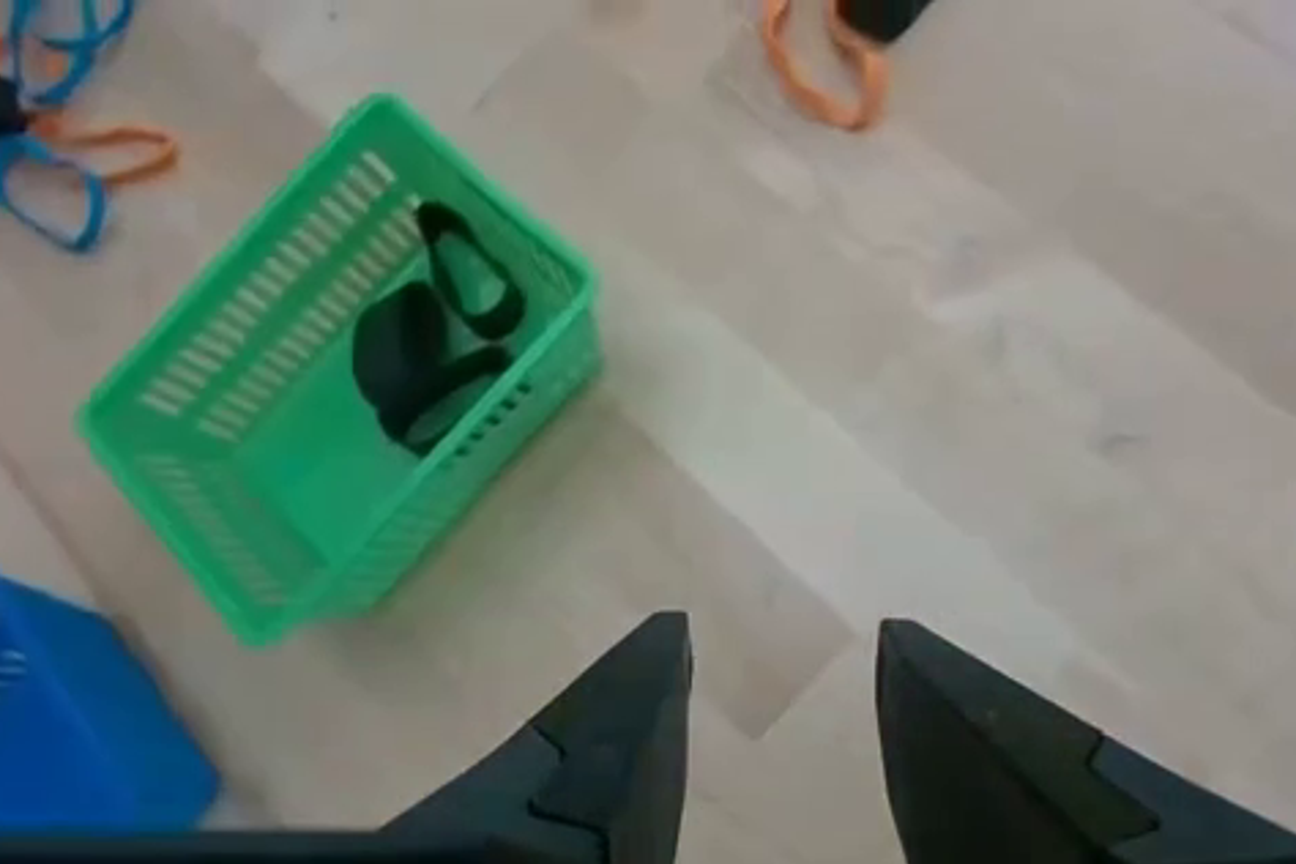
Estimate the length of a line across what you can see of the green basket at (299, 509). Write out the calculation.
Physical size ≈ 15.0 cm
Edge pixels: (181, 556), (513, 199)
Apparent size = √((513 - 181)² + (556 - 199)²) = 488 px
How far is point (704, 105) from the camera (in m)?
0.328
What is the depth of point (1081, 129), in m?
0.297
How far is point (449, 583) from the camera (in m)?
0.312
